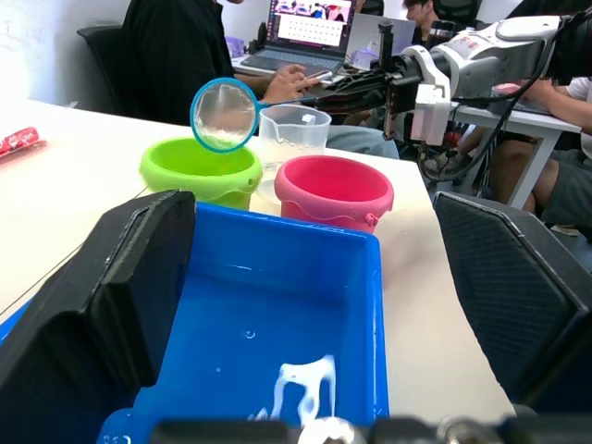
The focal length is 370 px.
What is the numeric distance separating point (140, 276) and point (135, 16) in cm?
96.5

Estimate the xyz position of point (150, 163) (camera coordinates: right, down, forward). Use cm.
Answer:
(-12.4, -4.9, 31.1)

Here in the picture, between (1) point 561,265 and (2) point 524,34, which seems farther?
(2) point 524,34

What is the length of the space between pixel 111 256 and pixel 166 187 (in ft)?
0.835

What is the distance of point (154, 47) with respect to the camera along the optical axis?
812 mm

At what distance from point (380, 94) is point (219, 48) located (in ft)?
2.377

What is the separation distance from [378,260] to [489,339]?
0.603 ft

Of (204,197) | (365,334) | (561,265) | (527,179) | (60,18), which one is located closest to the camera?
(561,265)

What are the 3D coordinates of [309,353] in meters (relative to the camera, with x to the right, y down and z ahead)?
(0.010, 0.093, 0.254)

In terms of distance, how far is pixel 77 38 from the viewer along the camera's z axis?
0.863 metres

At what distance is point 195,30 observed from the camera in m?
0.837

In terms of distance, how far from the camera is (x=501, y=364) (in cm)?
7.0

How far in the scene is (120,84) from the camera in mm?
844

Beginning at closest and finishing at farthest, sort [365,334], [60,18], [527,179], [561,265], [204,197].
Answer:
[561,265]
[365,334]
[204,197]
[60,18]
[527,179]

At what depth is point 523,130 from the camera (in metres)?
1.015

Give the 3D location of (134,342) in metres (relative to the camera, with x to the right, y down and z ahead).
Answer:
(-0.028, 0.021, 0.063)

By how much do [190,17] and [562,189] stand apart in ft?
3.835

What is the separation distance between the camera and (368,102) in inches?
13.66

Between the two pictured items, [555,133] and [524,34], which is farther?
[555,133]

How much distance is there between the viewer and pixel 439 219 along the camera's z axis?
9.6cm

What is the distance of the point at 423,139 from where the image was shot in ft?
1.038

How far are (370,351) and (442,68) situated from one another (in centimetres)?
28.2

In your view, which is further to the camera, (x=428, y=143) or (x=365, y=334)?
(x=428, y=143)
